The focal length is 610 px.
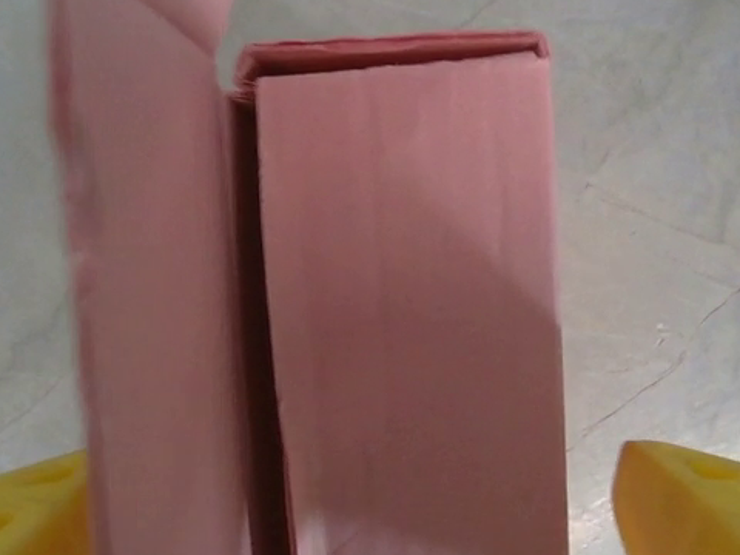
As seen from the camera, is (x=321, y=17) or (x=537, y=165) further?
(x=321, y=17)

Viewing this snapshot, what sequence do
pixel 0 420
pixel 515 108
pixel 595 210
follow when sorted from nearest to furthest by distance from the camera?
1. pixel 515 108
2. pixel 595 210
3. pixel 0 420

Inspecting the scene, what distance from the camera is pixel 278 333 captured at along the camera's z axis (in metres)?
0.077

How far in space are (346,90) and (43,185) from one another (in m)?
0.153

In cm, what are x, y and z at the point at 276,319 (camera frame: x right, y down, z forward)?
(-1.2, 0.5, 7.7)

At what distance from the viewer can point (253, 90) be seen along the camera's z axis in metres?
0.080

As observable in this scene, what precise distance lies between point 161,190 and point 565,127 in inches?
5.67

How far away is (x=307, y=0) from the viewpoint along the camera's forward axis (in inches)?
6.99

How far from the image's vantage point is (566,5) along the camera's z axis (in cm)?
17.1

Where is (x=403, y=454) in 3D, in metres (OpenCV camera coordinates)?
(0.004, 0.023, 0.080)

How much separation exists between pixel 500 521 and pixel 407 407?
21mm

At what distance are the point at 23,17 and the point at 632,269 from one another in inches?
7.99

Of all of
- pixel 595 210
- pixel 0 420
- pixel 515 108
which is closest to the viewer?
pixel 515 108

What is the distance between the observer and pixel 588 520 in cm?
18.7

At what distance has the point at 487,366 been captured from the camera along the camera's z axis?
7.8 cm

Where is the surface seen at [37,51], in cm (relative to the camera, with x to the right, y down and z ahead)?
(-10.5, -7.1, 18.6)

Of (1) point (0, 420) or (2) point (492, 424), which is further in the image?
(1) point (0, 420)

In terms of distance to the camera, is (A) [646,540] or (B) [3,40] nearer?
(A) [646,540]

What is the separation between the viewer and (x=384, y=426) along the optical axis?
79mm

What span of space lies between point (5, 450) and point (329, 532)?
0.553 feet

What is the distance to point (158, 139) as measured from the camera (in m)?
0.059

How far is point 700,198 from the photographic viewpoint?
0.174m

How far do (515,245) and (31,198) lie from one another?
0.172 meters
